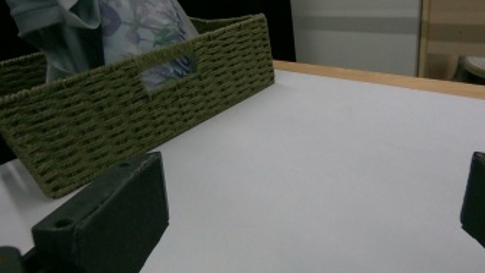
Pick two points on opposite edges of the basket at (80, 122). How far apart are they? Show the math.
Real span ≈ 37.5 cm
Edge pixels: (1, 135), (274, 75)
Span in the image = √((274 - 1)² + (135 - 75)²) = 280 px
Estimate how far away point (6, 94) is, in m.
0.489
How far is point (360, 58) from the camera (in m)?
1.670
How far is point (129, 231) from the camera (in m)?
0.074
